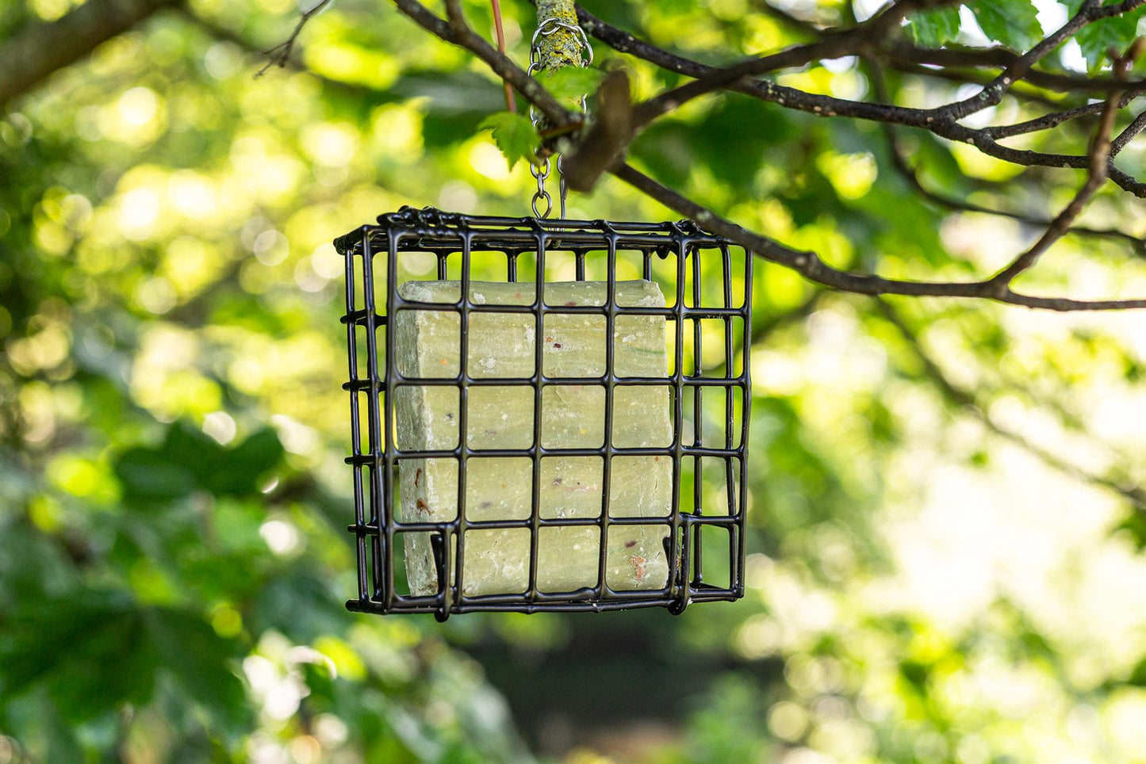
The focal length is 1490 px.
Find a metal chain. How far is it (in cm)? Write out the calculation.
Position in the image: (536, 116)
Opposite edges: (543, 216), (559, 20)
Size in the image = √((559 - 543)² + (216 - 20)²) = 197 px
Actual size ≈ 7.5 cm
Depth = focal length × actual size / size in the image = 1490 × 7.5 / 197 = 56.7 cm
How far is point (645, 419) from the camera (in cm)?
57.5
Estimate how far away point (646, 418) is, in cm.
57.6
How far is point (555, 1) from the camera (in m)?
0.566
